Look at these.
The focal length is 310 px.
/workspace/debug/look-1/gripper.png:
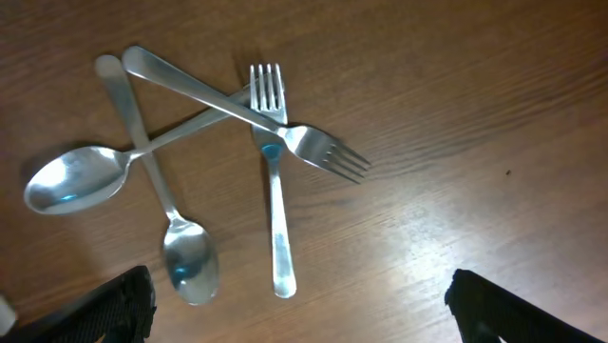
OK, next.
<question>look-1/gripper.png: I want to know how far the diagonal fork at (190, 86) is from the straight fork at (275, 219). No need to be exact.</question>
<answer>12 cm</answer>
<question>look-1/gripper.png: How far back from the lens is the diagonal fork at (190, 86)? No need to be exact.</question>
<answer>22 cm</answer>
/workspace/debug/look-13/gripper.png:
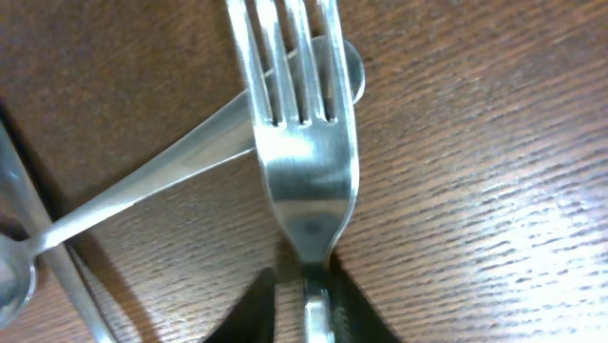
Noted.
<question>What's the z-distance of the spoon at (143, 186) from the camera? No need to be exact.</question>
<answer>10 cm</answer>
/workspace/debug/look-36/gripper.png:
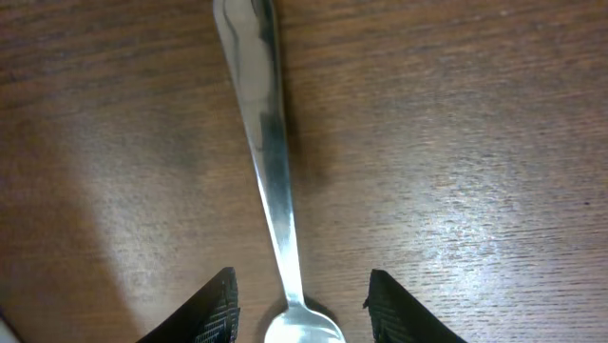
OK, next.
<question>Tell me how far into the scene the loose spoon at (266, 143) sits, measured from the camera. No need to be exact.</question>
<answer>11 cm</answer>
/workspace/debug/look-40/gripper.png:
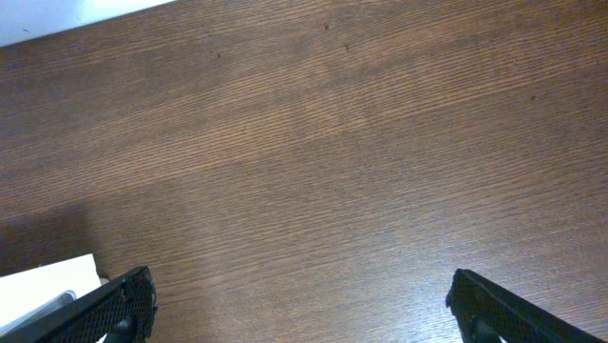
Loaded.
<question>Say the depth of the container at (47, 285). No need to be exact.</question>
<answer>22 cm</answer>
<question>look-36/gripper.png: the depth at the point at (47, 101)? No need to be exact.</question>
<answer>11 cm</answer>
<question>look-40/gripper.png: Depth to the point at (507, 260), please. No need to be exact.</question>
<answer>26 cm</answer>
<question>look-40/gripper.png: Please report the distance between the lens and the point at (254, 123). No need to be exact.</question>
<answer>27 cm</answer>
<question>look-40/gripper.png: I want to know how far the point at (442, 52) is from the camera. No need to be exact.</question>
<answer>26 cm</answer>
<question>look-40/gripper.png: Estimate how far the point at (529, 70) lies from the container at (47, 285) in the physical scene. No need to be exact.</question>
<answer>41 cm</answer>
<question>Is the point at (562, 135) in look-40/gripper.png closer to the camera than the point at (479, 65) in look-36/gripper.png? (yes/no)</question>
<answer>No</answer>
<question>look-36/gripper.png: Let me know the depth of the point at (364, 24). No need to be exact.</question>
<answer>9 cm</answer>
